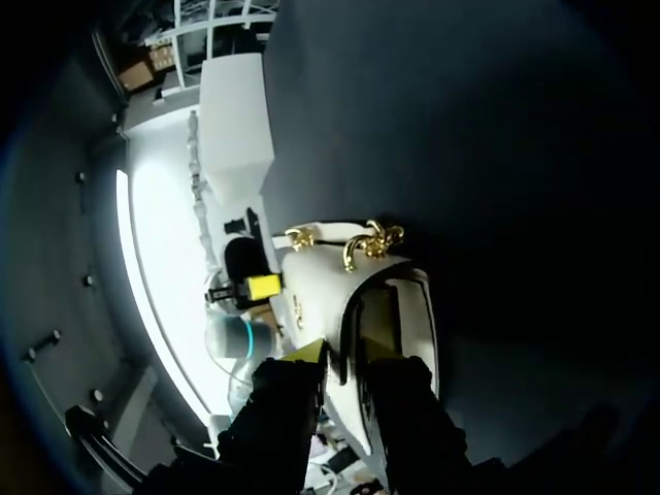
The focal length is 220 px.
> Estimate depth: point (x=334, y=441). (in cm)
approx. 290.9 cm
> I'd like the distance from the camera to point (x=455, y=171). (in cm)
approx. 8.7 cm
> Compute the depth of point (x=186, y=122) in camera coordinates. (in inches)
approx. 81.9 in
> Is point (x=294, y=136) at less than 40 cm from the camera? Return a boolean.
true
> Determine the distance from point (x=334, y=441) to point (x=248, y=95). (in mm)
approx. 4526 mm
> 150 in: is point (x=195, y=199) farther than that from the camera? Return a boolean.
false
